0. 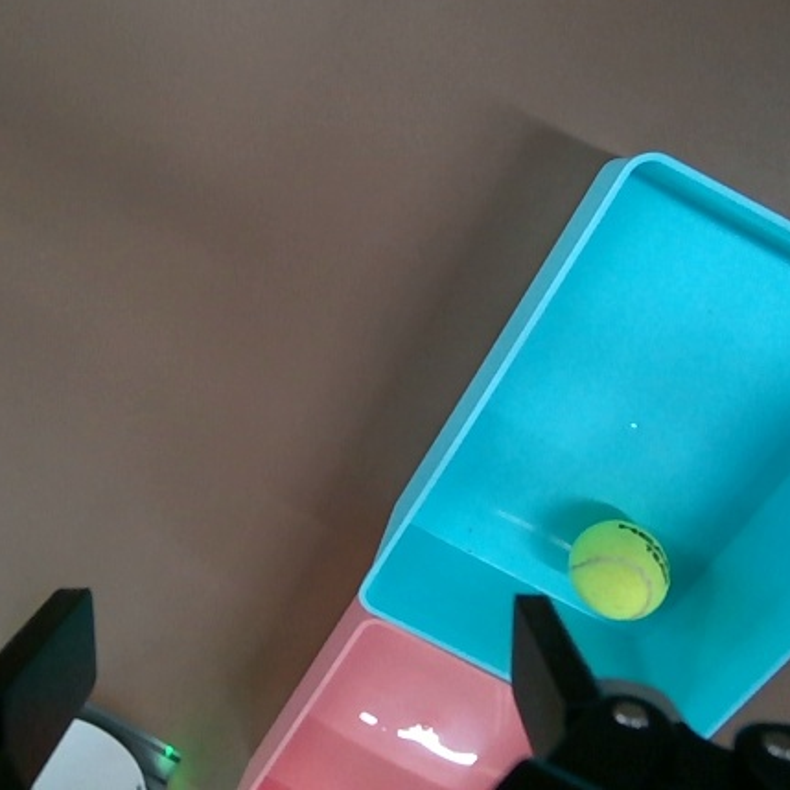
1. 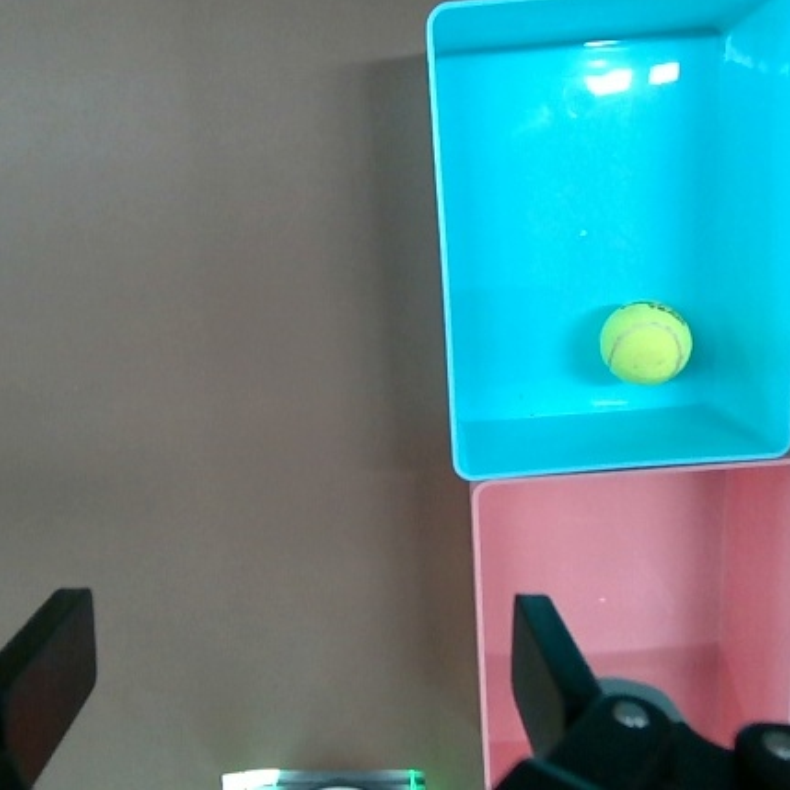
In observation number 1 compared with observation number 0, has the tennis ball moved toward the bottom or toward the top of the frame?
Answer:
toward the top
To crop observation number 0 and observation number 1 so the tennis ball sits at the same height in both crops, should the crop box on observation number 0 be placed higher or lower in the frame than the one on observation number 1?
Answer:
lower
